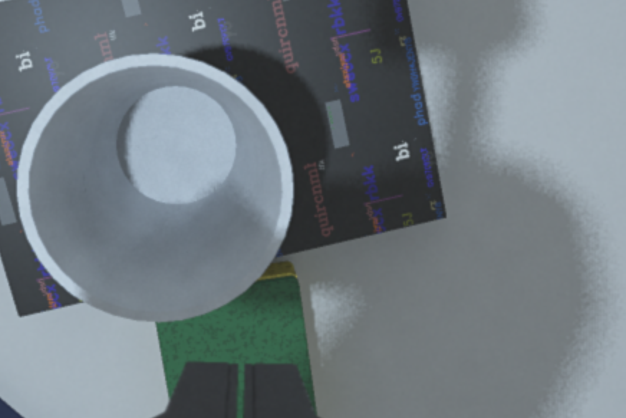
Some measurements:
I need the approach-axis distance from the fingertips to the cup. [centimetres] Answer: about 15.0 cm
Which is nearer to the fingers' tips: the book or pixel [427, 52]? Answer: the book
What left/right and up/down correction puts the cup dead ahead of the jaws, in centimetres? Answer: 3.7 cm left, 0.4 cm up
